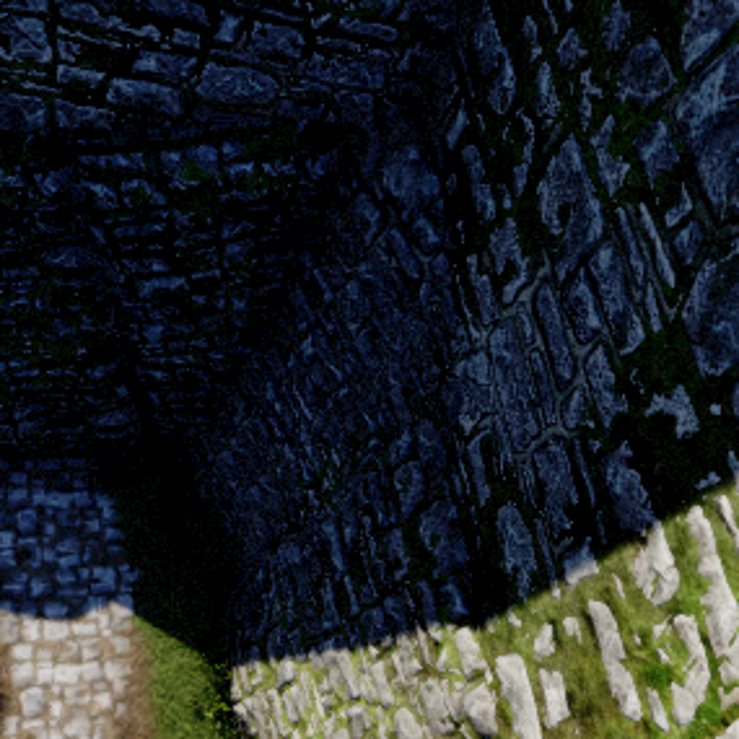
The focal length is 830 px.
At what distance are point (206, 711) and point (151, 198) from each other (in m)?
7.38

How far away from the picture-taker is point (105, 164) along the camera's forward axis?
32.7 feet

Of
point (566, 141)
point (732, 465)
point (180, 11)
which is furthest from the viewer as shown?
point (180, 11)

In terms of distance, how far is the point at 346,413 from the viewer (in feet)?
35.6

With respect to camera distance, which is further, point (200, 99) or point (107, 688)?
point (107, 688)

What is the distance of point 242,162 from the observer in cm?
1023

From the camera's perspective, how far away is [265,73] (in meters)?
9.69

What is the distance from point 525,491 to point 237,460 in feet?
20.2

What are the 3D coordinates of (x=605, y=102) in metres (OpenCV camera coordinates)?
(1.95, -2.12, 7.17)

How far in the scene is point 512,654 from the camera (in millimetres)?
7771

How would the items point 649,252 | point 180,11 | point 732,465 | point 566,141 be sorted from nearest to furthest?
point 732,465, point 649,252, point 566,141, point 180,11

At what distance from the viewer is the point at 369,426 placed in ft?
34.0

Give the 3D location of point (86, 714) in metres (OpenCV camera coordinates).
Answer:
(-4.08, 5.01, 11.48)

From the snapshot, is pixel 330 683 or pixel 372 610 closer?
pixel 372 610

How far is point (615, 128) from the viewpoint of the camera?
703cm

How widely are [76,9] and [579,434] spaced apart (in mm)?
6278

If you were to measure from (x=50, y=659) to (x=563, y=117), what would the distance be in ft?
32.5

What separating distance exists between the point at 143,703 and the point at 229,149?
7830mm

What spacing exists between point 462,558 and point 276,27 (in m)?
5.84

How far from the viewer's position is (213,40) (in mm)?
9230

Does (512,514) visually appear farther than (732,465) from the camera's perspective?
Yes

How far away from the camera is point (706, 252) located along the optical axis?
19.7ft

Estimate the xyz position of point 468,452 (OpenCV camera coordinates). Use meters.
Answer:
(1.06, 0.93, 8.80)
